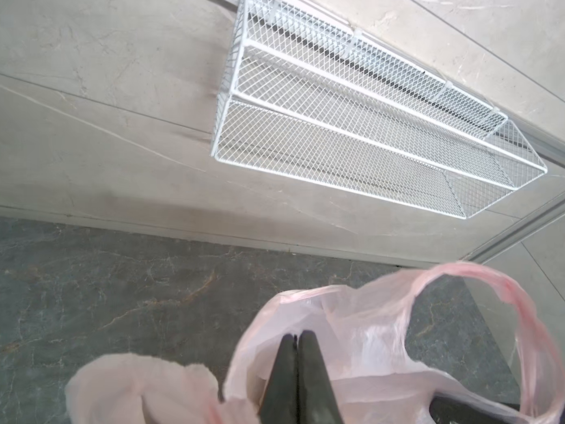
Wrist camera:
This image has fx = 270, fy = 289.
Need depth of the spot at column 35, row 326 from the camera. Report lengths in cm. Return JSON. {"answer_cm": 39.2}
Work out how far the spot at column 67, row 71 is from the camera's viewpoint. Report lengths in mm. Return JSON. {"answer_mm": 325}
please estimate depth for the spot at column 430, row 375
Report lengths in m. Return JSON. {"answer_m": 0.203}
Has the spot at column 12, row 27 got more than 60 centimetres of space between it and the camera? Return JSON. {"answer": false}
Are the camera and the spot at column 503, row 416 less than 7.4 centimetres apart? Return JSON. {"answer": false}
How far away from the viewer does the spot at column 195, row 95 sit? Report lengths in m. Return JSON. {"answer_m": 0.359}
